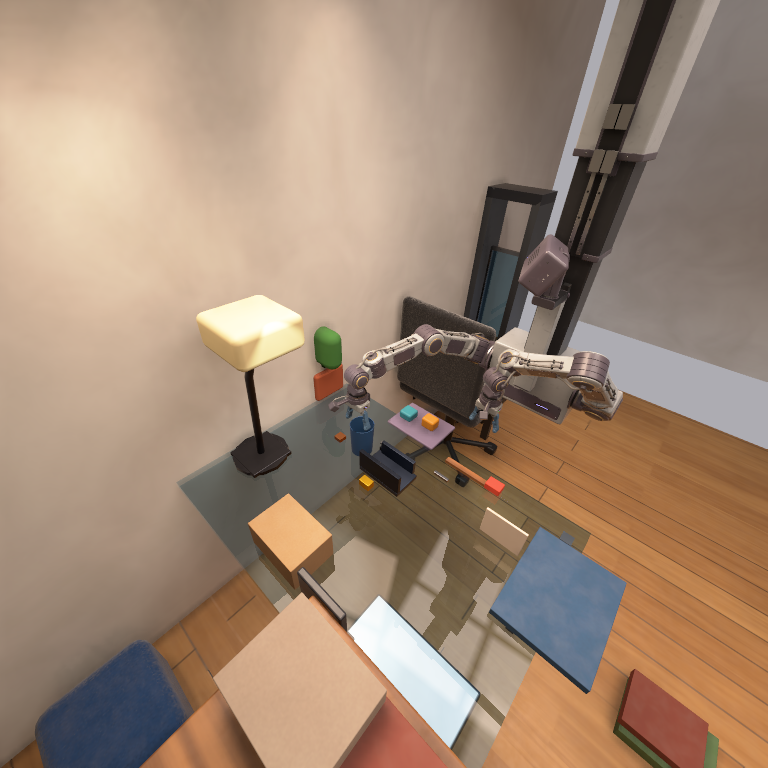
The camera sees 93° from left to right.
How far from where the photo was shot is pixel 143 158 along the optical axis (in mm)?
806

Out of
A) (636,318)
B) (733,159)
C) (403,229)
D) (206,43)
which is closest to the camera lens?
(206,43)

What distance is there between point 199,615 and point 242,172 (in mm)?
1748

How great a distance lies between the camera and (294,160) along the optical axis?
1.068m

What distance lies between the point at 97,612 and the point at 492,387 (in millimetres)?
1511

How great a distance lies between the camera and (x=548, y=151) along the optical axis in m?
2.279

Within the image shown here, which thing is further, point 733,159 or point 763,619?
point 733,159

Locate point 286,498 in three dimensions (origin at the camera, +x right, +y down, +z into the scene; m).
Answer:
(-0.294, 0.345, 1.091)

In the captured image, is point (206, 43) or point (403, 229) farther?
point (403, 229)

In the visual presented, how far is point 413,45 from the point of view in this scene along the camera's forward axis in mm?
1205

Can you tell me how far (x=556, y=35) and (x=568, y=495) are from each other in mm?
2443

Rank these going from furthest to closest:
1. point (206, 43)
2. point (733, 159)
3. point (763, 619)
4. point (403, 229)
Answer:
point (733, 159), point (763, 619), point (403, 229), point (206, 43)

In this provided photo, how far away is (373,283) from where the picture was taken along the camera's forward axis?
156.7cm

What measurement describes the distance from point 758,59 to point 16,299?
436.6 centimetres

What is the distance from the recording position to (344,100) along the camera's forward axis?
1.105 m

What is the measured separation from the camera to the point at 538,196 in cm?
178.3

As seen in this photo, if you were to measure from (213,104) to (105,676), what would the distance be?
1.729 meters

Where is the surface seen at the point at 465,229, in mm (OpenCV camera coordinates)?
(436, -827, 1939)

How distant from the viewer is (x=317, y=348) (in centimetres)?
145.1

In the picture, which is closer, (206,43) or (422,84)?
(206,43)

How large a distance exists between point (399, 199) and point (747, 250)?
330.1 centimetres

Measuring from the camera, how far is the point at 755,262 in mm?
2968

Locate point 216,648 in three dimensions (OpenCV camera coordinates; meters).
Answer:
(-0.690, 1.089, 1.491)
